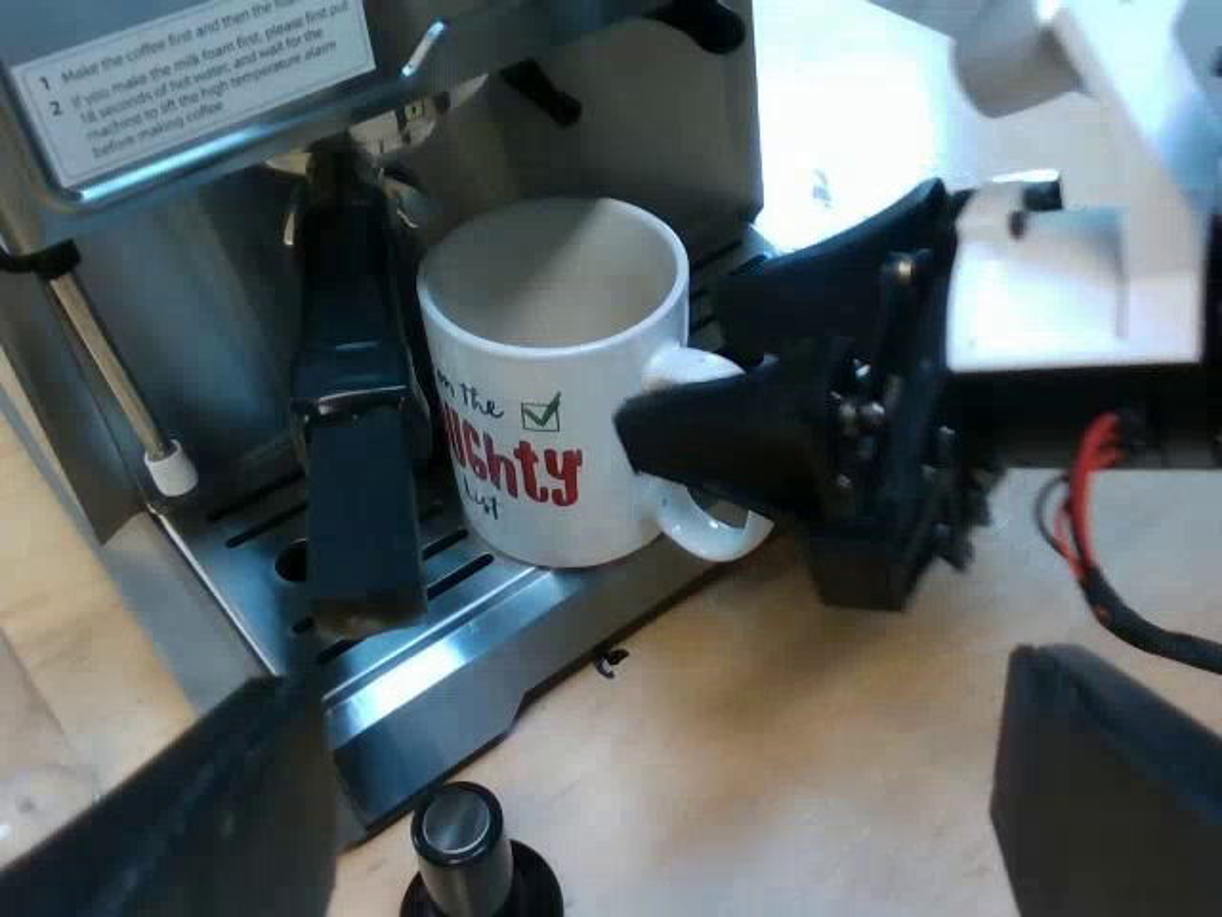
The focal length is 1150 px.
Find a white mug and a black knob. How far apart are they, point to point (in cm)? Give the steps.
White mug: at (554, 354), depth ≈ 31.4 cm
Black knob: at (459, 841), depth ≈ 30.4 cm
Gap in the image plane ≈ 13.1 cm
Depth gap = 31.4 − 30.4 = 1.0 cm
Straight-line distance = √(gap in the image plane² + depth gap²) = √(13.1² + 1.0²) = 13.1 cm
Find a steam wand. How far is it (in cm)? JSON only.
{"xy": [115, 383], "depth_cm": 34.5}
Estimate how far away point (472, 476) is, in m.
0.368
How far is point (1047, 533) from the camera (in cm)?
46.3
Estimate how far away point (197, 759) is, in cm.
9.6
